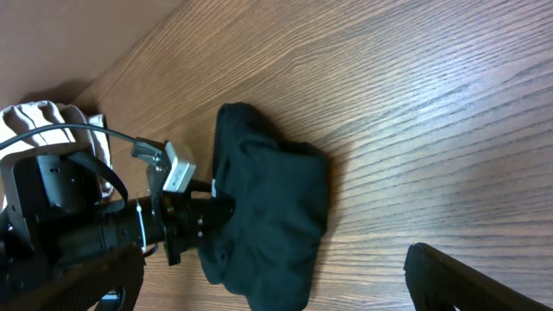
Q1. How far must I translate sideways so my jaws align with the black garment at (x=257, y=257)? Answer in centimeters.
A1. 2.0 cm to the left, approximately.

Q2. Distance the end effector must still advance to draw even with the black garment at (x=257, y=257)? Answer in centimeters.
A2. Around 18.0 cm forward.

